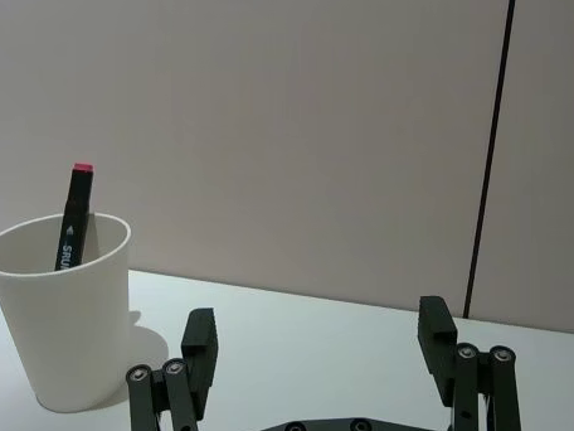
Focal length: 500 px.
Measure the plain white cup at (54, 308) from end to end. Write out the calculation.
Actual span ≈ 13.1 cm
Endpoints: (54, 216), (54, 410)
Apparent span = 410 - 216 = 194 px
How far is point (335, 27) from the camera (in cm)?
36.9
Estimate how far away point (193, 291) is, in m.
0.47
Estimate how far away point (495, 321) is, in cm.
42.4
